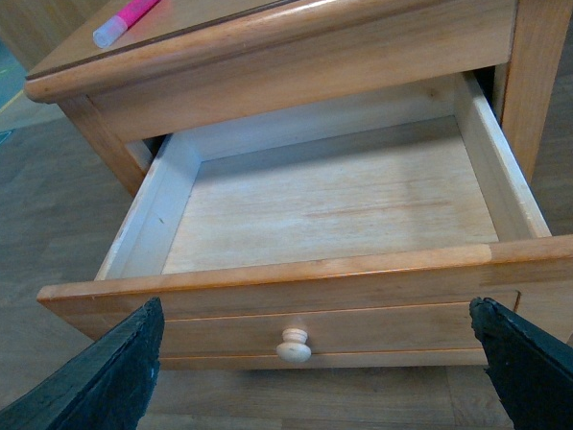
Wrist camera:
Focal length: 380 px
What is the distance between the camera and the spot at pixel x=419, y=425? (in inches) From the lens, the spot at pixel x=419, y=425 is about 20.1 inches away.
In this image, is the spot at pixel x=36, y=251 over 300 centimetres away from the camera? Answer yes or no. No.
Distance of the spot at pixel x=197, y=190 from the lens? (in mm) Relative to the camera, the spot at pixel x=197, y=190 sits at a depth of 493 millimetres.
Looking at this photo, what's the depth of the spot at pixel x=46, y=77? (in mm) Looking through the camera, the spot at pixel x=46, y=77 is about 353 millimetres away.
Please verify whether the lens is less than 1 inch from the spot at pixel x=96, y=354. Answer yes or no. No.
